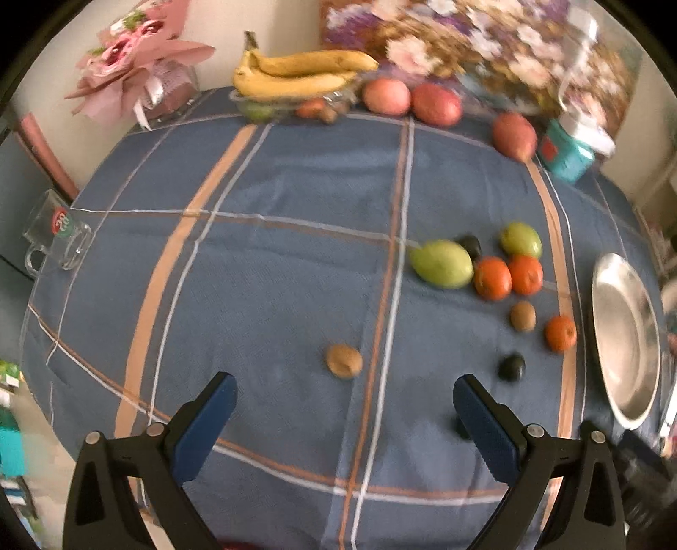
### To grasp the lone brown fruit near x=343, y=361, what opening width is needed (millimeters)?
Approximately 28 millimeters

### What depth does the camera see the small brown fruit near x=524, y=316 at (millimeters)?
Approximately 192 millimeters

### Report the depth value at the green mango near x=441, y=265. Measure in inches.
Approximately 7.7 inches

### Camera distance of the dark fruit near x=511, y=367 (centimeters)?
Approximately 17.8 centimeters

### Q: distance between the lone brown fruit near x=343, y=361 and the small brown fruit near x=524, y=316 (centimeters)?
Approximately 16.5 centimeters

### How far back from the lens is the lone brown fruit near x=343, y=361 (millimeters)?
Approximately 180 millimeters

